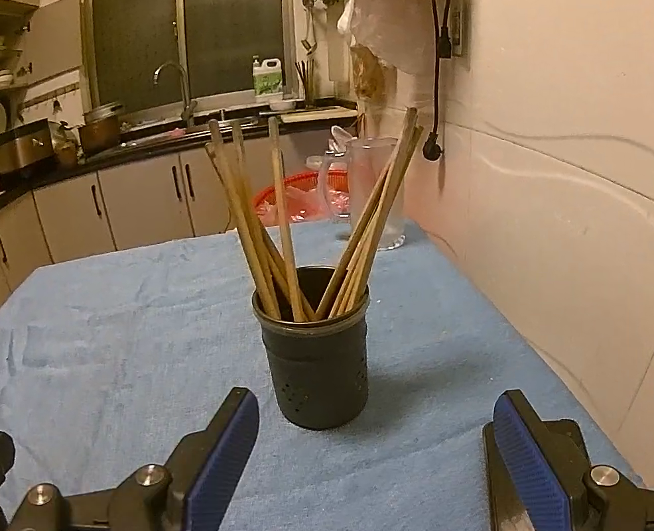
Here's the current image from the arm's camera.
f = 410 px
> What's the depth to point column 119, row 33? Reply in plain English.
Somewhere near 1720 millimeters.
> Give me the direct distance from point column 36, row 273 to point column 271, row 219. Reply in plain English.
Best guess: 496 millimeters.
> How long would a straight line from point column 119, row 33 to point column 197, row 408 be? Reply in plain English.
Estimated: 2204 millimeters.
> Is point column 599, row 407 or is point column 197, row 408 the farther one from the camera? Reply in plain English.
Point column 599, row 407 is deeper.
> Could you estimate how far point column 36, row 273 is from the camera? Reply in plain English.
About 617 millimeters from the camera.
